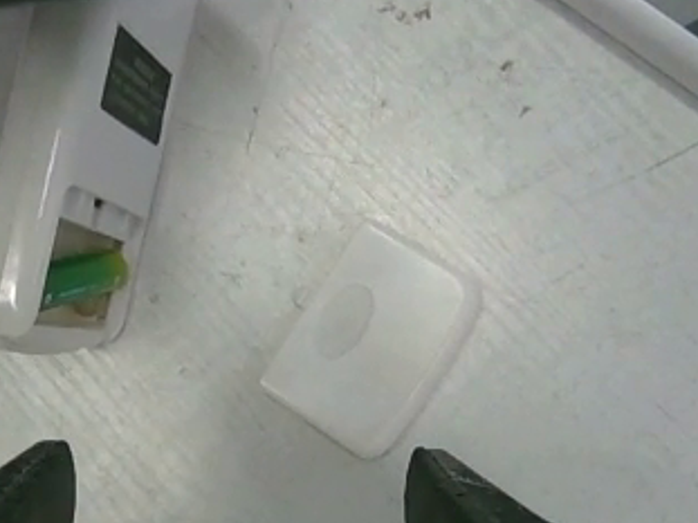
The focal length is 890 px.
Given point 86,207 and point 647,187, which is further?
point 647,187

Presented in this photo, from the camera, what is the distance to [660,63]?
0.212 meters

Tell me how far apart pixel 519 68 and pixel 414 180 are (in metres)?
0.036

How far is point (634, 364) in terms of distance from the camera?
0.697ft

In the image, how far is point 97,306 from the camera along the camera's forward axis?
19.5cm

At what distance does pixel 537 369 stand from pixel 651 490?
39 mm

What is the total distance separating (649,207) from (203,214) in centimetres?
10.5

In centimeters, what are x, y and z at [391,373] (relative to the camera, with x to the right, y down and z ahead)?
(1.0, 2.7, 21.0)

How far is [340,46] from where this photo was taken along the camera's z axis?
0.722 ft

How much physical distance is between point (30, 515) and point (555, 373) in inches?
5.27

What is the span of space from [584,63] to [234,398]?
0.114 m

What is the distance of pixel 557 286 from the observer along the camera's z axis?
214mm

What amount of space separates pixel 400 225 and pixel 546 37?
0.056 meters

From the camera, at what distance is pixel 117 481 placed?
0.211 metres

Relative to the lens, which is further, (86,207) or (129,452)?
(129,452)

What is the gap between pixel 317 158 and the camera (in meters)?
0.218

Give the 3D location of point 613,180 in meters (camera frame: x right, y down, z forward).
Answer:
(0.061, -0.018, 0.217)

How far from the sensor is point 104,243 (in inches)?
7.48

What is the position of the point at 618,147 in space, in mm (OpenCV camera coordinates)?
(62, -26, 217)

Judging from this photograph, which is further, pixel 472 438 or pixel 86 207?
pixel 472 438

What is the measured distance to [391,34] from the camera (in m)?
0.220
